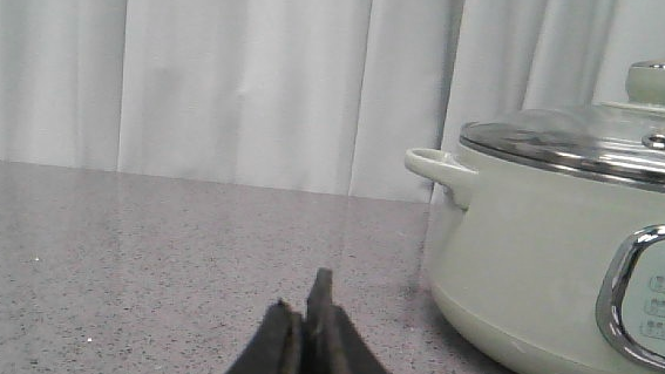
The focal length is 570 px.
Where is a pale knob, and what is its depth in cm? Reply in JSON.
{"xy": [658, 80], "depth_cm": 35.0}
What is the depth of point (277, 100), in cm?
76.2
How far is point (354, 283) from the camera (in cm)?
47.7
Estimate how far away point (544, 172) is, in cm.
30.5
